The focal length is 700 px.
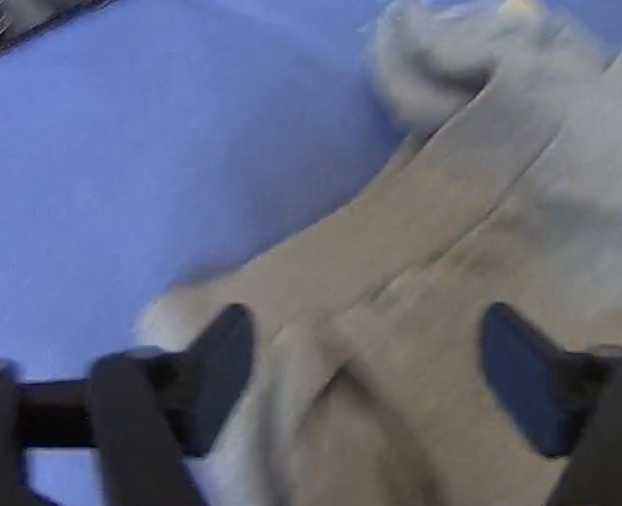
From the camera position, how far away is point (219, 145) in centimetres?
27.4

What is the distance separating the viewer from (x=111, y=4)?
307 mm

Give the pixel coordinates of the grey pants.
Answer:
(595,188)

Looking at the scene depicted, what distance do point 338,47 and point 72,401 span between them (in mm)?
269

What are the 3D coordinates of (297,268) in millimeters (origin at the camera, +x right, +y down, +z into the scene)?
(-5, 5, 234)

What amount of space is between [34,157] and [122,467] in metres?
0.198

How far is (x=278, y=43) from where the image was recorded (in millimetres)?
321

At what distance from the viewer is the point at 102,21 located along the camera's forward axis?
299 mm

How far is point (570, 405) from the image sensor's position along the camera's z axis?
0.095m

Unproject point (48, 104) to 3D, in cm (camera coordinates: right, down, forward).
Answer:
(-10.6, -5.6, 26.2)

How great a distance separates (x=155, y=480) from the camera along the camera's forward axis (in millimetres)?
72

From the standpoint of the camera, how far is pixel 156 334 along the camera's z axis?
21.4cm

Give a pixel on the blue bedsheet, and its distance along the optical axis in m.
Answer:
(173, 113), 0.278 m

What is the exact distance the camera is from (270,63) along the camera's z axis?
12.25 inches

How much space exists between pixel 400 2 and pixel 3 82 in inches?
8.25
